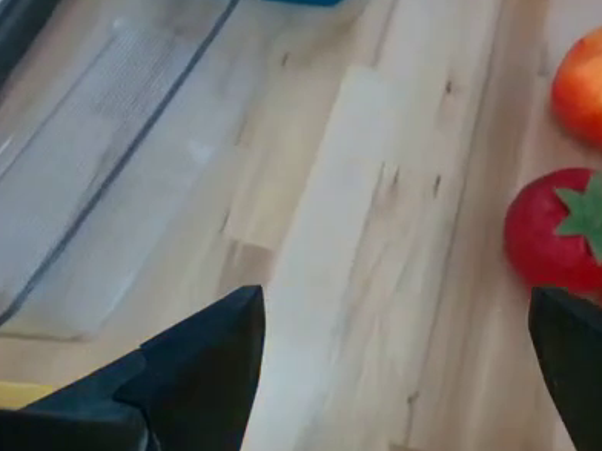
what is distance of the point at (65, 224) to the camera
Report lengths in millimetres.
322mm
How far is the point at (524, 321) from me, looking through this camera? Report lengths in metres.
0.275m
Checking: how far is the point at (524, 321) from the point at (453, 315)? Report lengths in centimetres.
4.1cm
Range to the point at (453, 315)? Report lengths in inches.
11.0in
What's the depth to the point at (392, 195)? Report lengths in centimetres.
31.2cm
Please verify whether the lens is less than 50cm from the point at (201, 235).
yes
